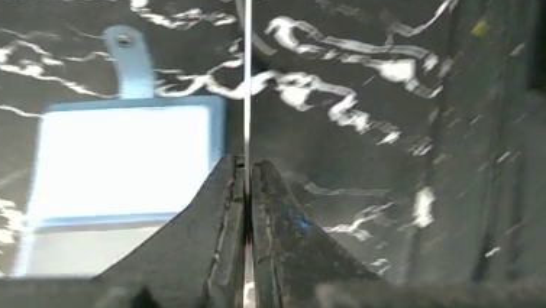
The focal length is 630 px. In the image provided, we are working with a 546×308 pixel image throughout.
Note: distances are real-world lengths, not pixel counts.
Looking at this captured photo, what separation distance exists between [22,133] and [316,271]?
321 millimetres

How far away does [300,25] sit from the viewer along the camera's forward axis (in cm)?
39.3

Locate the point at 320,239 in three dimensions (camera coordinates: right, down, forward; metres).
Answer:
(0.007, 0.012, 0.094)

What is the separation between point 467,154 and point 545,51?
0.08 metres

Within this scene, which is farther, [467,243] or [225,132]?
[225,132]

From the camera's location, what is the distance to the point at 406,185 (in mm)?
337

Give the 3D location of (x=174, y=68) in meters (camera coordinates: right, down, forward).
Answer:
(-0.061, -0.053, 0.381)

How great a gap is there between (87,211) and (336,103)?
0.15 m

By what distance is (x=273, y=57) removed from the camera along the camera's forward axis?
0.38 metres

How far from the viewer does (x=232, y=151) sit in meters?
0.35

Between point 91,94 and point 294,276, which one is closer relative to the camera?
point 294,276

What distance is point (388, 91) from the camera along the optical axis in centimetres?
36.7

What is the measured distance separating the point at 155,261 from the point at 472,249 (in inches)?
10.52

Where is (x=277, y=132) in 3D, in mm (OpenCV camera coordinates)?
(2, -13, 357)

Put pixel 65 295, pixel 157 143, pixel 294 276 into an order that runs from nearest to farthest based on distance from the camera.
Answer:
1. pixel 65 295
2. pixel 294 276
3. pixel 157 143

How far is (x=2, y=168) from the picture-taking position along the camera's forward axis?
353 millimetres

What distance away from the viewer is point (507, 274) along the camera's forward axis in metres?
0.32

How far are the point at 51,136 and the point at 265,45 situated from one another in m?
0.14

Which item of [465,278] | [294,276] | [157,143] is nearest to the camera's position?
[294,276]

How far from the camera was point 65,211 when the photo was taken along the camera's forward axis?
0.33m

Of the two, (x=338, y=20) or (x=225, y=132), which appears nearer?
(x=225, y=132)

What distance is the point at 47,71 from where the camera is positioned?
1.263 feet

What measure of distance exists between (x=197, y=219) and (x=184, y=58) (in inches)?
11.58
